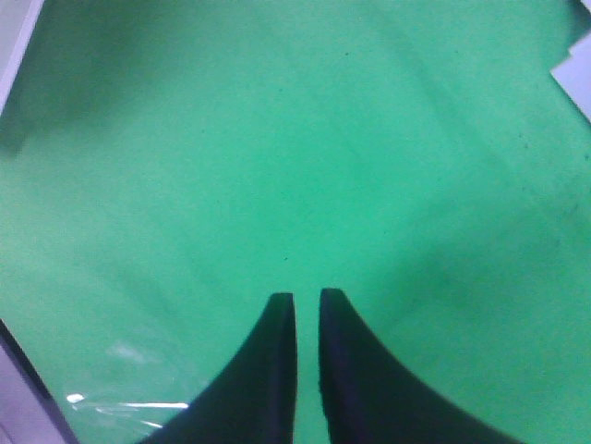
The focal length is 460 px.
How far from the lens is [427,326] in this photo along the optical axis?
247 millimetres

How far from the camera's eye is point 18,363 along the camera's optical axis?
0.260m

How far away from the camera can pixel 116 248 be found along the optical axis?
258 mm

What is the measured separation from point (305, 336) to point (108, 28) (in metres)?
0.203

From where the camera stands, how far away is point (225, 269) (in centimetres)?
25.3

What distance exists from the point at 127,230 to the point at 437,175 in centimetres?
17.2

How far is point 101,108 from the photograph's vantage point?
10.26 inches

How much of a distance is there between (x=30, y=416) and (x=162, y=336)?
8.8 centimetres

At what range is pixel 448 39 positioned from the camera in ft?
0.810

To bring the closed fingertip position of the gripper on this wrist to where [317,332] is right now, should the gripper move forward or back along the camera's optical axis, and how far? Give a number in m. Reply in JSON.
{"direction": "forward", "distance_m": 0.134}

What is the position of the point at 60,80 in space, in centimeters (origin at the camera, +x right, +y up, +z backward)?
(-13.2, 7.0, -26.3)

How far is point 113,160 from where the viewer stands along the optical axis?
0.259m

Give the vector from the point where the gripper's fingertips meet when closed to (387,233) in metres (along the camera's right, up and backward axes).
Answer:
(0.045, 0.024, -0.132)

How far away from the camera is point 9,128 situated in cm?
26.4

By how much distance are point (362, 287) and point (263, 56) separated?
0.136 meters

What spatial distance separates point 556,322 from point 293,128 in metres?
0.172

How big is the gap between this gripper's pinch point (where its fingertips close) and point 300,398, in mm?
149

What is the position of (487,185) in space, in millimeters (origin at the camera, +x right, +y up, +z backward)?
(101, 10, -246)

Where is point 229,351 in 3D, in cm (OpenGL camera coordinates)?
(-3.6, -8.0, -25.2)

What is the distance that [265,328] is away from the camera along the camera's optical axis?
0.096 metres

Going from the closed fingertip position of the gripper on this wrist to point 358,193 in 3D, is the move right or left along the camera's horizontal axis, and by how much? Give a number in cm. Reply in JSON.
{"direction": "right", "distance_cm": 2.9}

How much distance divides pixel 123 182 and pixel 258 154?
0.254ft
